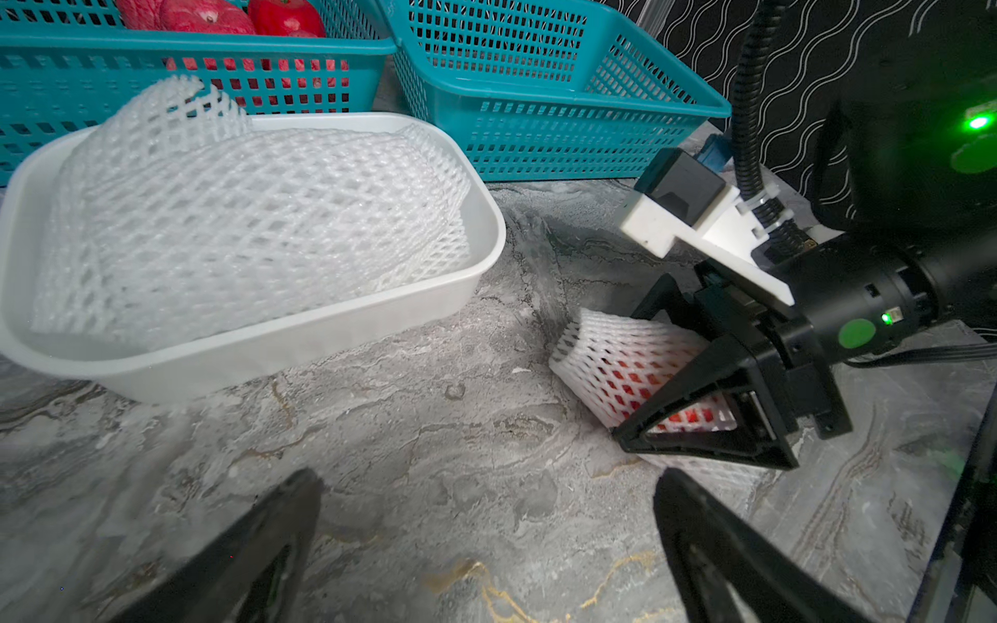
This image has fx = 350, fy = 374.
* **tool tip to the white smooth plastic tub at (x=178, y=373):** 15.3 centimetres
